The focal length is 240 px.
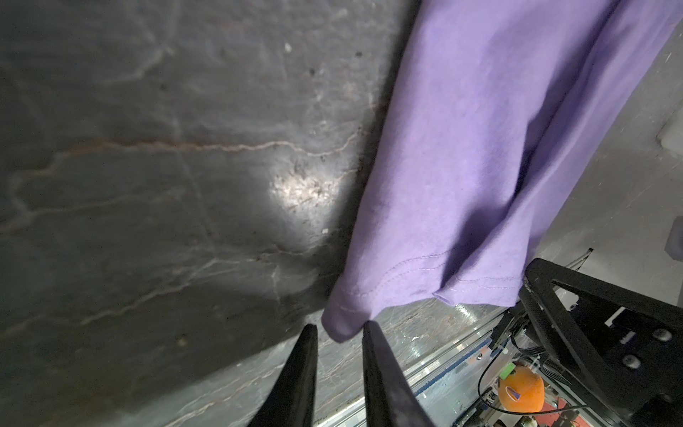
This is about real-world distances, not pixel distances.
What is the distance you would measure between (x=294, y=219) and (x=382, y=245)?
1.20 inches

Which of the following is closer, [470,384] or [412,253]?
[412,253]

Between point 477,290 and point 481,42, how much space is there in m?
0.11

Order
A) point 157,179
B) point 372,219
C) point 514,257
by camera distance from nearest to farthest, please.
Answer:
point 157,179
point 372,219
point 514,257

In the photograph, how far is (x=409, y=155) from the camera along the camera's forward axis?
0.07 m

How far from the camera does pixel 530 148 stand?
3.94 inches

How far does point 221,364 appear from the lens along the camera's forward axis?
0.08 m

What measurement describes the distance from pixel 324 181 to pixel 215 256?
3.5cm

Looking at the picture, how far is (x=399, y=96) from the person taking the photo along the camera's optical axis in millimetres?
64

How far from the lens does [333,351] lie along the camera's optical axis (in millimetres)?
120

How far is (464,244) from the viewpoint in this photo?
11.1 cm

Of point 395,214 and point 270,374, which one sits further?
point 270,374

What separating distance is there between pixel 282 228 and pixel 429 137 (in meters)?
0.05

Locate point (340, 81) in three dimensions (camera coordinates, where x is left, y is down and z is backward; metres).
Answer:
(0.000, -0.028, -0.059)

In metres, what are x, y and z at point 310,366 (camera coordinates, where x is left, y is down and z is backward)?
(0.010, 0.047, -0.074)

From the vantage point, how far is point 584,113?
0.09 metres

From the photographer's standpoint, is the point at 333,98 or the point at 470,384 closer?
the point at 333,98

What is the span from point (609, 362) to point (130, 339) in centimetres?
23.5

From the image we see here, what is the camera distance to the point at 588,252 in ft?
1.73

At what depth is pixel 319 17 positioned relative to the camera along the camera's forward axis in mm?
51

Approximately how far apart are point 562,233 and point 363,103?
34.9cm

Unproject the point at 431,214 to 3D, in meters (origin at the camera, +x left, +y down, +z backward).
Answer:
(-0.034, 0.004, -0.089)

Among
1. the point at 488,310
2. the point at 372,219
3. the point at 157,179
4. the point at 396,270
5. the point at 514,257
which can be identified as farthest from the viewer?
the point at 488,310
